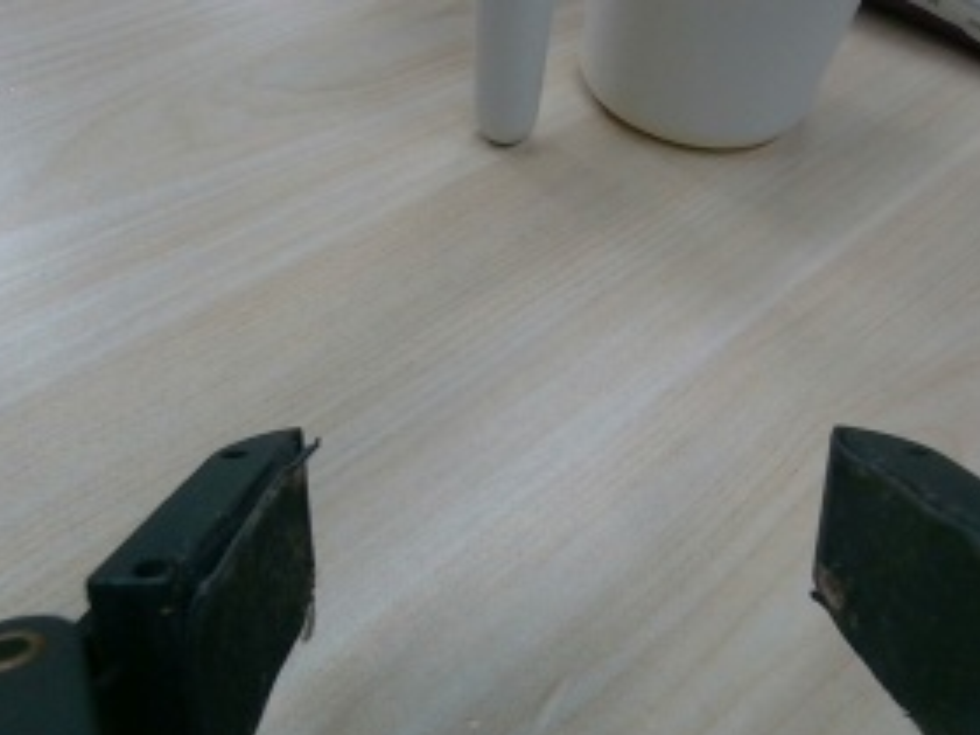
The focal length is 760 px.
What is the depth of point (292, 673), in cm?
12.4
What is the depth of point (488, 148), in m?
0.21
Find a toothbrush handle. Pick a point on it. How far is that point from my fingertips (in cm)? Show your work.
Where the fingertips would meet: at (572, 470), depth ≈ 11.4 cm
Toothbrush handle: at (516, 92), depth ≈ 19.8 cm
Ahead = object depth − fingertip depth = 19.8 − 11.4 = 8.4 cm
Right of the fingertips ≈ -0.7 cm
Down from the fingertips ≈ -9.3 cm
Total distance = √(ahead² + right² + down²) = √(8.4² + (-0.7)² + (-9.3)²) = 12.6 cm
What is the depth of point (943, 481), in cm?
8.2
